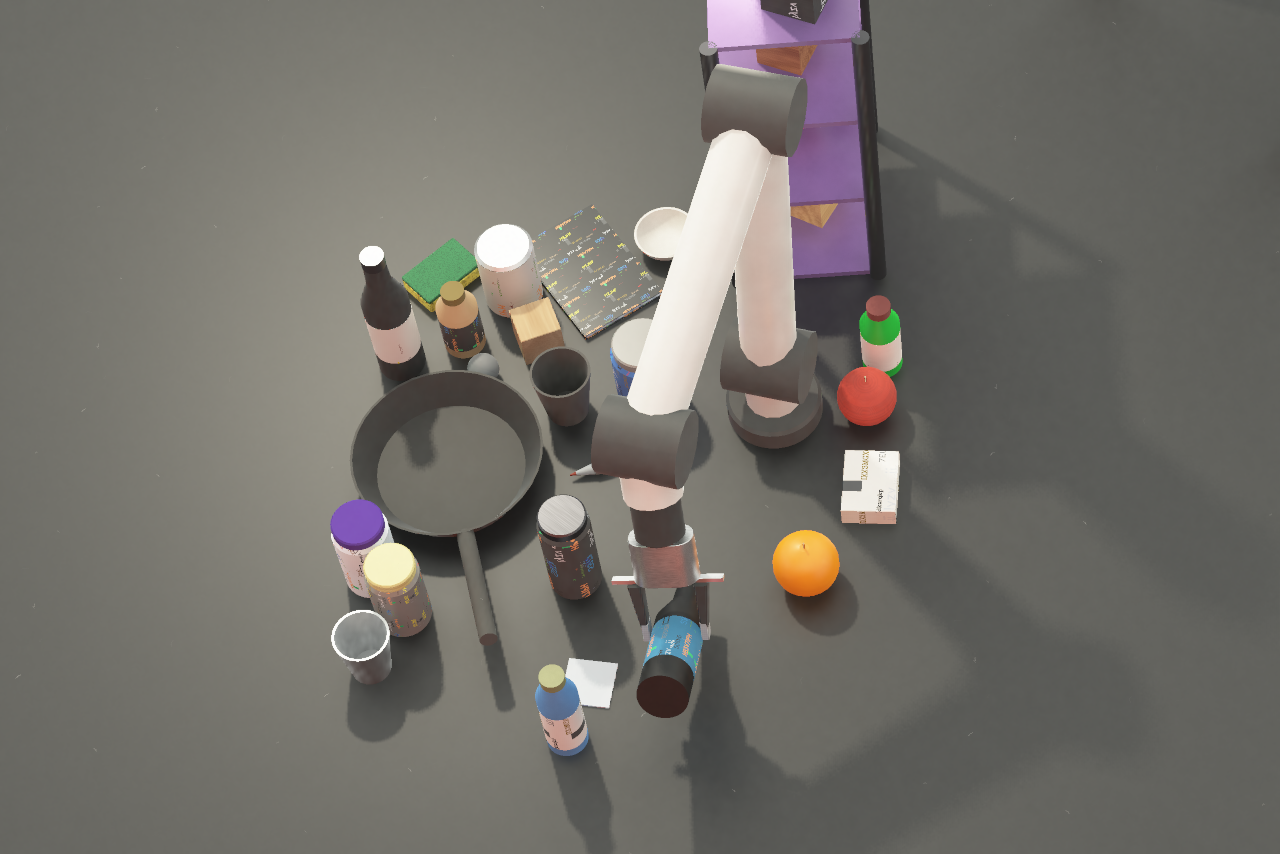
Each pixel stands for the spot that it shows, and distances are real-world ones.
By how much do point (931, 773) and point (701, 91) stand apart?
104.9 cm

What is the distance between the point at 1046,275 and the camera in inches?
166.58

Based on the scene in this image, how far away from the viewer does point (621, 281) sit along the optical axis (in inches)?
168.62

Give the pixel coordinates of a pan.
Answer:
(449,463)

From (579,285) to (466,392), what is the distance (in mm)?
213

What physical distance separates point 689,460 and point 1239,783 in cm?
73.2

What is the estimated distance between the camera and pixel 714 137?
12.229 feet

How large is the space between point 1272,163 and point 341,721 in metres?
1.381

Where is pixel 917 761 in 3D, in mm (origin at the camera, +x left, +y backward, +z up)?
(-321, -3886, -387)

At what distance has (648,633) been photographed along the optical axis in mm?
3877

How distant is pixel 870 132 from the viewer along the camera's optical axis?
13.115 feet

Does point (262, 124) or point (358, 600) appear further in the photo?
point (262, 124)

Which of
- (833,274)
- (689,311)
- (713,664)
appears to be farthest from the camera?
(833,274)

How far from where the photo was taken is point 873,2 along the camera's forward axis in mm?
4496

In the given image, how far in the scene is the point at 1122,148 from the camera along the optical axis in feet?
14.189

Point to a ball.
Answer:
(484, 364)

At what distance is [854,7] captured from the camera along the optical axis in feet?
12.754

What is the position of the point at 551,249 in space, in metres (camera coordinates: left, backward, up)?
(0.114, -4.321, 0.228)

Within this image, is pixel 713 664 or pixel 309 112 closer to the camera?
pixel 713 664
